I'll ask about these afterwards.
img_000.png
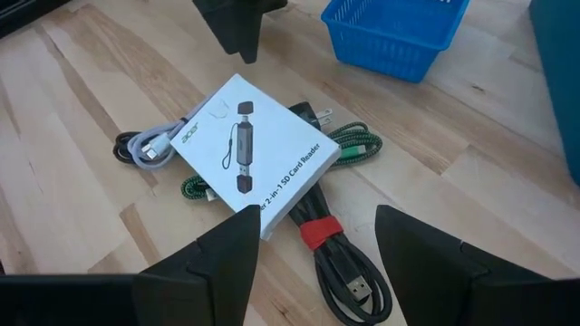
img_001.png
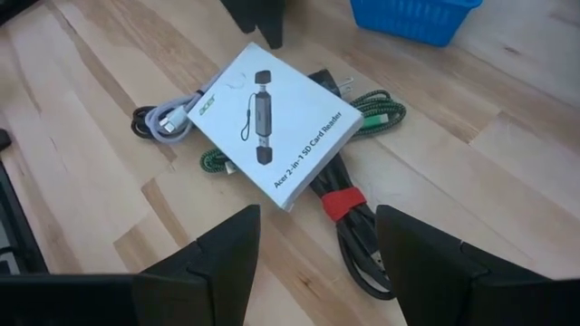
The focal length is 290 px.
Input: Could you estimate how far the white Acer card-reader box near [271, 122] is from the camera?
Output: The camera's distance to the white Acer card-reader box near [271, 122] comes out to 8.5 in.
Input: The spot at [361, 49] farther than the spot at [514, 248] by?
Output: The front-to-back separation from the spot at [514, 248] back to the spot at [361, 49] is 3.6 in.
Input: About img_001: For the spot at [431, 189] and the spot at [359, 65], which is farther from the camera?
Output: For the spot at [431, 189] versus the spot at [359, 65], the deeper object is the spot at [359, 65].
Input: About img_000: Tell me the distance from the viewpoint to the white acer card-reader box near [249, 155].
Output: The camera's distance to the white acer card-reader box near [249, 155] comes out to 8.7 in.
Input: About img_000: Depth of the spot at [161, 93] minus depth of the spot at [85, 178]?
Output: Depth-wise, the spot at [161, 93] exceeds the spot at [85, 178] by 1.7 in.
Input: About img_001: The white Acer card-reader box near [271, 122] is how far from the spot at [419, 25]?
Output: The distance separating the spot at [419, 25] and the white Acer card-reader box near [271, 122] is roughly 6.4 in.
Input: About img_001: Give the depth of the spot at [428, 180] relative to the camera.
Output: Measured from the camera, the spot at [428, 180] is 8.9 in away.
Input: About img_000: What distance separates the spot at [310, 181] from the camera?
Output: The spot at [310, 181] is at a depth of 8.1 in.
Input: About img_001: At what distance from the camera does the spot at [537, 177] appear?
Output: The range from the camera to the spot at [537, 177] is 8.4 in.
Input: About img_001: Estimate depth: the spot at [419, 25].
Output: The spot at [419, 25] sits 10.1 in from the camera.
